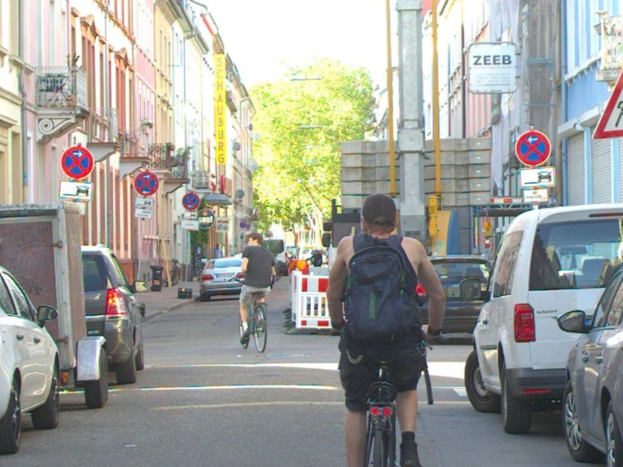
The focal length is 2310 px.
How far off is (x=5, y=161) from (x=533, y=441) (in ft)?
88.7

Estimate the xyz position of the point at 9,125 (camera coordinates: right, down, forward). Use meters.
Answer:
(-5.85, -2.07, 44.95)

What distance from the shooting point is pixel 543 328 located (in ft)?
60.2

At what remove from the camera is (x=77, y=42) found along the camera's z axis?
187 feet

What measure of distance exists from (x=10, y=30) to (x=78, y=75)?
7.20 metres

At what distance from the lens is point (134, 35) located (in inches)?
2873

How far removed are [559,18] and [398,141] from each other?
10.3 metres

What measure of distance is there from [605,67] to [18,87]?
1195 cm

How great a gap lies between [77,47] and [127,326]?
31.6 meters

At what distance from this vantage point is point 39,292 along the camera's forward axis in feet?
63.0

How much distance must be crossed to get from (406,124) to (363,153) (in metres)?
1.30

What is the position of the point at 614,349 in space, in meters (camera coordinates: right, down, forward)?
(1.95, 0.74, 14.80)

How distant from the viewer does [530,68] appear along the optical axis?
169 ft

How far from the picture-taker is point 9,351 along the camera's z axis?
1696 centimetres

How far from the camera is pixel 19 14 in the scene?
1854 inches

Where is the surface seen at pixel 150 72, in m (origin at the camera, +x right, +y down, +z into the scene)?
(-5.45, -5.39, 78.10)

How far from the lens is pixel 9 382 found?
17052mm

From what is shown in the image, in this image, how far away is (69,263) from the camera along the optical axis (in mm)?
21658
